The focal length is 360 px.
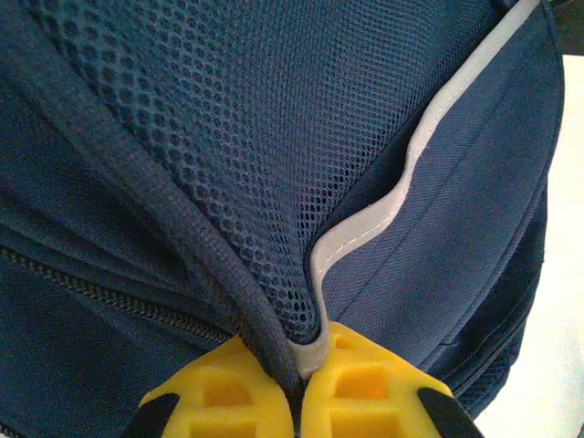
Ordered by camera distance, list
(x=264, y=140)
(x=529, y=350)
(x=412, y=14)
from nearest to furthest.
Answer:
(x=264, y=140), (x=412, y=14), (x=529, y=350)

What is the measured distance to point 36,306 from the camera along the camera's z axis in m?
0.10

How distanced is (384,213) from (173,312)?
0.07 meters

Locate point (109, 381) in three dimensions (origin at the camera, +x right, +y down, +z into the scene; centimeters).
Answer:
(-5.8, 5.1, 11.2)

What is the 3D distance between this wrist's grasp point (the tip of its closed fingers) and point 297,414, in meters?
0.03

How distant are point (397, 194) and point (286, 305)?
55 millimetres

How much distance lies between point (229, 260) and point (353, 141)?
5.7 centimetres

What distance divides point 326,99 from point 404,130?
32 millimetres

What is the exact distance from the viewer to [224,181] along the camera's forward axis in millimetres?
68

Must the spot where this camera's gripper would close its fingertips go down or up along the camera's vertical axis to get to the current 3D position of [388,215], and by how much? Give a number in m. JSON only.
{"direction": "up", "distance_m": 0.036}

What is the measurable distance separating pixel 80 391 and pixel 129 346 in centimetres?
2.1

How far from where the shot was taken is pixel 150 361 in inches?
4.36

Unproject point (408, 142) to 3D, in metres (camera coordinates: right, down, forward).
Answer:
(0.038, -0.025, 0.116)

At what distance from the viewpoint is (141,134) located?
0.194 feet

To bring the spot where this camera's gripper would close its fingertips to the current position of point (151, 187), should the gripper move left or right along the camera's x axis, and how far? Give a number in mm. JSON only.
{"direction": "left", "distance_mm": 25}

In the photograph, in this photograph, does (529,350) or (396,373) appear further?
(529,350)

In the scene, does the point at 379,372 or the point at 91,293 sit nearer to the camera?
the point at 379,372

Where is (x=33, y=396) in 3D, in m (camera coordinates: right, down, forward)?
(-0.078, 0.053, 0.106)

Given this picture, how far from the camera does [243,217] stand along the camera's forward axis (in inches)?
2.72

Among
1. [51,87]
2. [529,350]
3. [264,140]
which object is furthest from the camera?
[529,350]

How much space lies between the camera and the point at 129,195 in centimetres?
6.3

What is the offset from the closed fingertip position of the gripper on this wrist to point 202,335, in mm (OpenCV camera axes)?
(-28, -1, 9)

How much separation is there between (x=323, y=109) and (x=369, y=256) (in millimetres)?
53

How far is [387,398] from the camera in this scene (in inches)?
2.46

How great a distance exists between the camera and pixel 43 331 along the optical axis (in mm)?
107

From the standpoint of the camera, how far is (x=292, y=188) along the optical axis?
8.8cm
